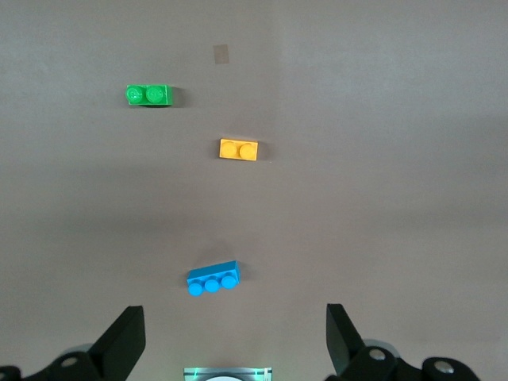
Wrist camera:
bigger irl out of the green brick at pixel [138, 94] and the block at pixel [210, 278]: the block
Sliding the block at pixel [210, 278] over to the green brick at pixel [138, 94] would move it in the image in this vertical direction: up.
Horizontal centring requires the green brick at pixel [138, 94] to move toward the right.
